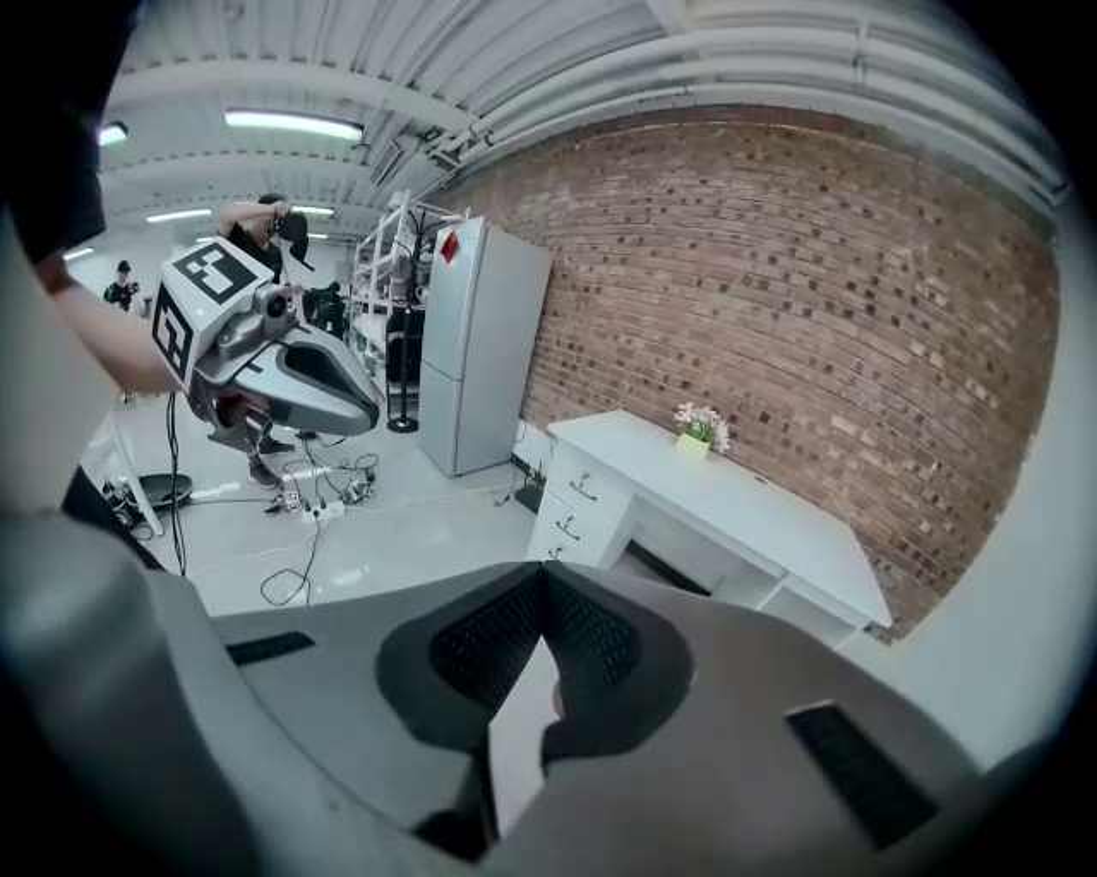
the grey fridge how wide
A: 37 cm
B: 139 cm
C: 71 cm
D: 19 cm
C
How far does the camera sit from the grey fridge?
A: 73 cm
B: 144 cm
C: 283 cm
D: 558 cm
B
